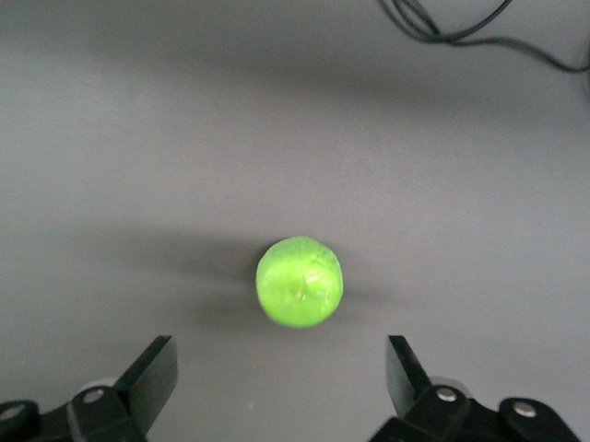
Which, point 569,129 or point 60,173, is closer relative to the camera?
point 569,129

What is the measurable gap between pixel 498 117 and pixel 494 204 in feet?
0.263

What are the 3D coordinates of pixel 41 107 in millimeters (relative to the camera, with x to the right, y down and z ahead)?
(-244, -110, 337)

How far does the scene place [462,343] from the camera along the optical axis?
1.136ft

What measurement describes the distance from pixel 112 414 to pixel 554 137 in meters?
0.388

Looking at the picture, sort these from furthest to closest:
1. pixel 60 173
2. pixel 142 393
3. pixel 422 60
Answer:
pixel 60 173, pixel 422 60, pixel 142 393

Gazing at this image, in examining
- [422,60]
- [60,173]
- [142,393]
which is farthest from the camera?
[60,173]

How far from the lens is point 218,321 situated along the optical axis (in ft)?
1.159

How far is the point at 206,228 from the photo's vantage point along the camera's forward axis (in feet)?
1.127

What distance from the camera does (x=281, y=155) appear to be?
334 millimetres

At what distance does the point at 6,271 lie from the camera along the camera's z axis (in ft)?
1.166

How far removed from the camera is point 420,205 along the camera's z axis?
0.334 meters

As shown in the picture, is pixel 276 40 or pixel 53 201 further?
pixel 53 201

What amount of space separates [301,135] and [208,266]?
0.505 ft

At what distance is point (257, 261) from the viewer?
345 millimetres

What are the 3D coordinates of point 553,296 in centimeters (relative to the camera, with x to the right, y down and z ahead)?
(24.5, 7.2, 33.8)

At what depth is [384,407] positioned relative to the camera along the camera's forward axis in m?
0.356

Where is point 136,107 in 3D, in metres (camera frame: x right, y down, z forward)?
(-0.151, -0.109, 0.334)

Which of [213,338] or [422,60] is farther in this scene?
[213,338]

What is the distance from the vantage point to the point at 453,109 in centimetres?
32.4

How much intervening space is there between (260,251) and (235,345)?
99mm

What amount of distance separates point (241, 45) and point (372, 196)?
18.4 centimetres

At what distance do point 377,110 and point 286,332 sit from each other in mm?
230
